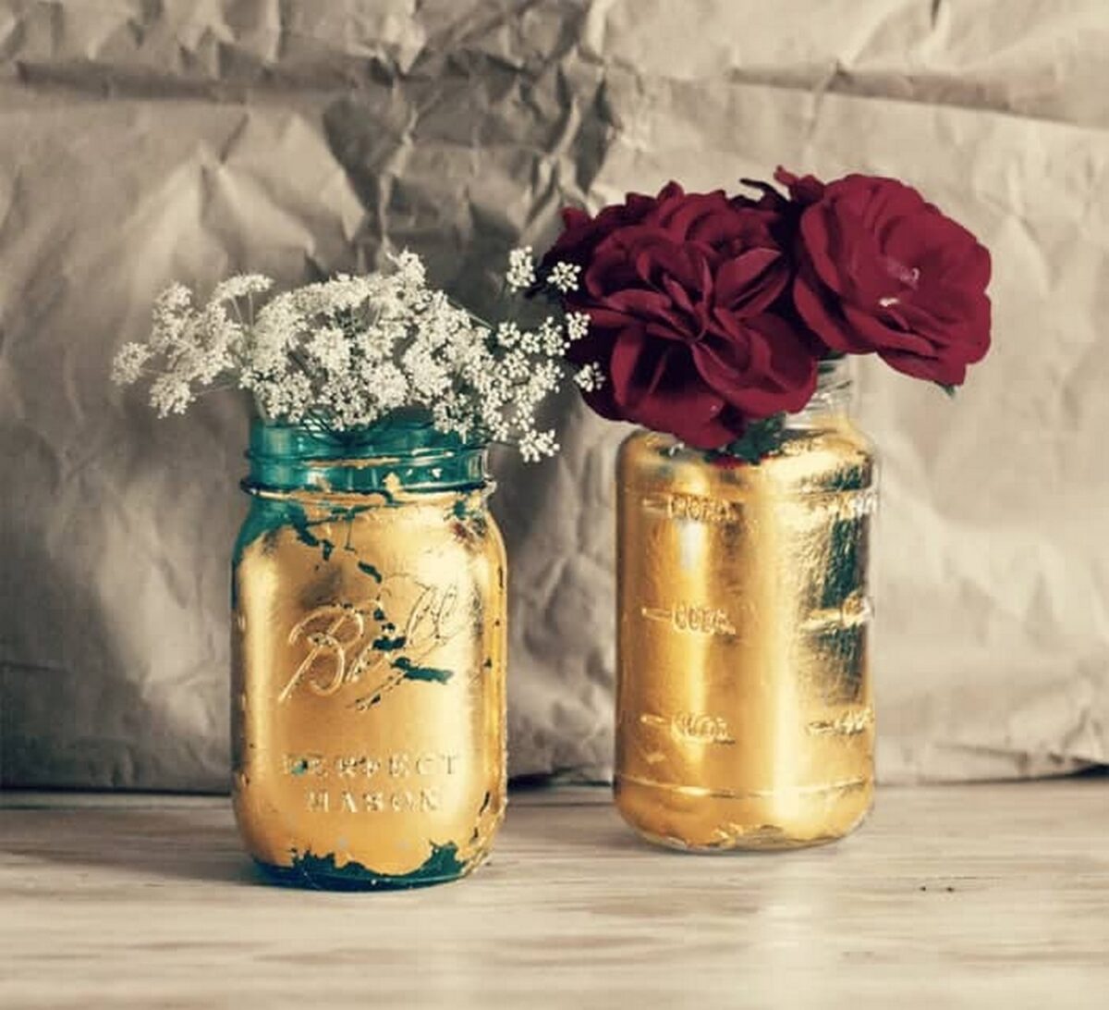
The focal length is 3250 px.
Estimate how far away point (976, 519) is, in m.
1.048
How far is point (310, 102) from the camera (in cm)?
101.9
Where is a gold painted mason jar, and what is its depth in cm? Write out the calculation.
Location: (745, 634)
Edge pixels: (732, 848), (822, 365)
Apparent span = √((822 - 732)² + (848 - 365)²) = 491 px
Real span ≈ 14.5 cm
Depth = focal length × real span / apparent span = 3250 × 14.5 / 491 = 96.0 cm
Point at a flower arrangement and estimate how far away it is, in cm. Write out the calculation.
Location: (359, 355)
Edge pixels: (126, 345), (565, 368)
Apparent span = √((565 - 126)² + (368 - 345)²) = 440 px
Real span ≈ 12.5 cm
Depth = focal length × real span / apparent span = 3250 × 12.5 / 440 = 92.3 cm
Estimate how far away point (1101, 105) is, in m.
1.037
